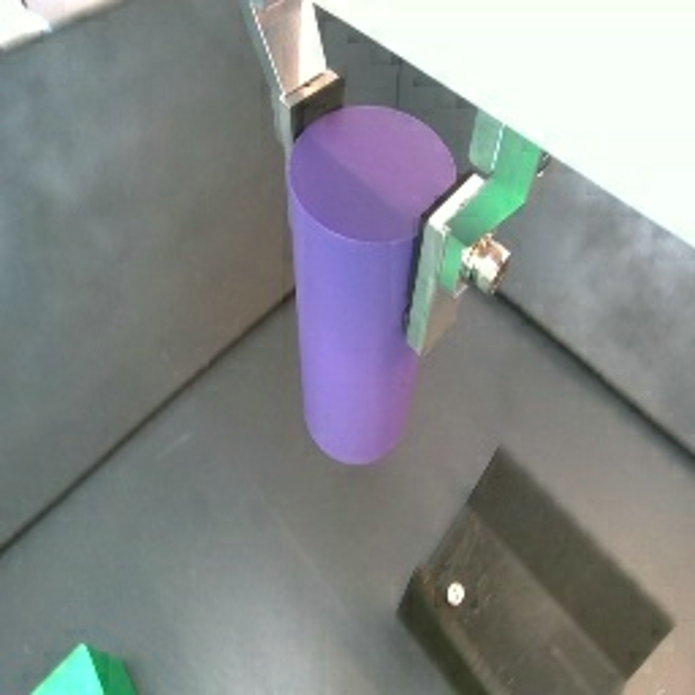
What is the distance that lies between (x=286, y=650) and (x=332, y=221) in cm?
22.6

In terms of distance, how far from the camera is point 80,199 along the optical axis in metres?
0.303

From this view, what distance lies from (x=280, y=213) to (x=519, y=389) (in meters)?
0.238

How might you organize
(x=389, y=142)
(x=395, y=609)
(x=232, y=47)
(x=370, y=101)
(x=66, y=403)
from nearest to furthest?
(x=389, y=142) → (x=395, y=609) → (x=66, y=403) → (x=232, y=47) → (x=370, y=101)

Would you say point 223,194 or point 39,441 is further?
point 223,194

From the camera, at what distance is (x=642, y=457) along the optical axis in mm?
329

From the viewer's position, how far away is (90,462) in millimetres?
316

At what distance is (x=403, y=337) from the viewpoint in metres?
0.152

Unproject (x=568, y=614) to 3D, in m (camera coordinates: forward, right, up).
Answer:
(0.271, 0.148, -0.128)

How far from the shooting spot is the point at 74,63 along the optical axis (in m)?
0.299

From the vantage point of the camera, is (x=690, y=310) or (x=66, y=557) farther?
(x=690, y=310)

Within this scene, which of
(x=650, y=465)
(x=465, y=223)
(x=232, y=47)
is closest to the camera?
(x=465, y=223)

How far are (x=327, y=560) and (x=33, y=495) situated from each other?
21.0 cm

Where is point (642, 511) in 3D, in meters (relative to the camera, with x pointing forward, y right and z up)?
(0.310, 0.223, -0.089)

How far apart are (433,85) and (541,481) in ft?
0.937

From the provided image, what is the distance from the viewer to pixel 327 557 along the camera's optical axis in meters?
0.295

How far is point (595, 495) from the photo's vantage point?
0.316 meters

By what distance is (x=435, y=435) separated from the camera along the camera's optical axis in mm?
338

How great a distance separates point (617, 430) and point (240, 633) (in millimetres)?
309

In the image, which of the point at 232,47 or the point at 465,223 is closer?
the point at 465,223

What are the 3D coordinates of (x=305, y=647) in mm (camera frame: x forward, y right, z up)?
(270, -22, -142)

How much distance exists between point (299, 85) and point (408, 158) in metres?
0.042

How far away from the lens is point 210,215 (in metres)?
0.352
